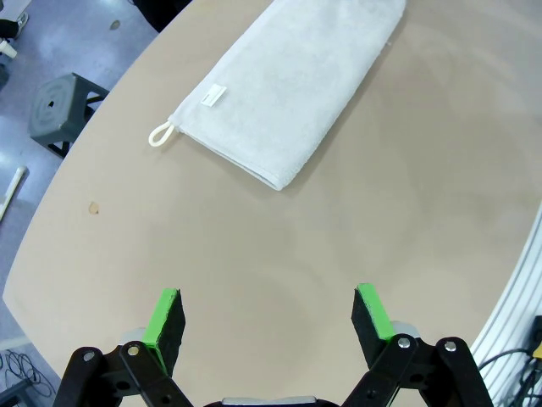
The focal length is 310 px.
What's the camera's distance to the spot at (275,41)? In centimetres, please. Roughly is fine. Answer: About 37 cm.
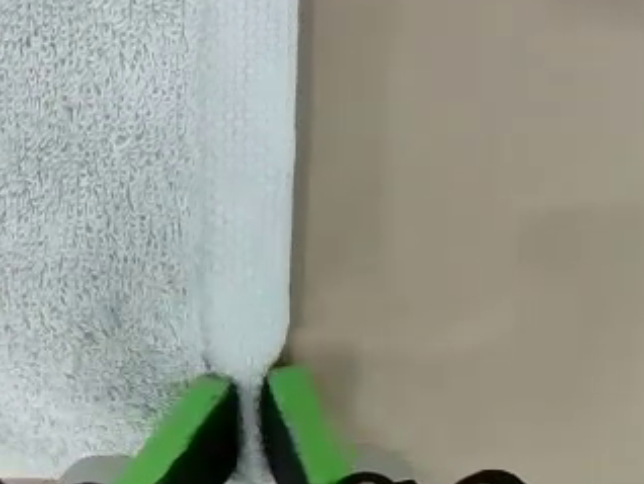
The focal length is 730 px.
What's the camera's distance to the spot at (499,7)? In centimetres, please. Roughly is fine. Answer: About 14 cm.
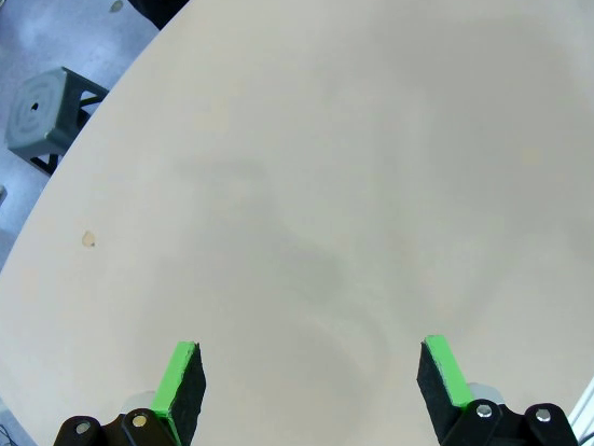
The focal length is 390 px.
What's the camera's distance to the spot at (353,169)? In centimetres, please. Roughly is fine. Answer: About 35 cm.
